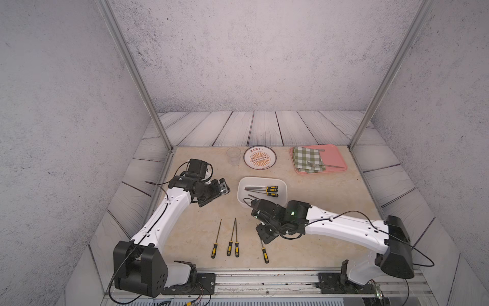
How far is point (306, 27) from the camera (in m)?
0.78
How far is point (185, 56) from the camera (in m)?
0.86
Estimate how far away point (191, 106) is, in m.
1.06
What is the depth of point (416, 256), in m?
0.80
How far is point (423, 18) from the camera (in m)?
0.73
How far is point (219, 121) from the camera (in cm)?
113.4
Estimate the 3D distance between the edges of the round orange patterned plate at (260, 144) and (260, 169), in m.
0.18
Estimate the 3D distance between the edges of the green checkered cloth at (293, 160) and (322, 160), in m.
0.18
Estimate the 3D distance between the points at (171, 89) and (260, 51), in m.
0.48
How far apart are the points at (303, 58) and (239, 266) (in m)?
0.95
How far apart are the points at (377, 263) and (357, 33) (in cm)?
85.4
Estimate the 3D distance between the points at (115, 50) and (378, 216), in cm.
138.9
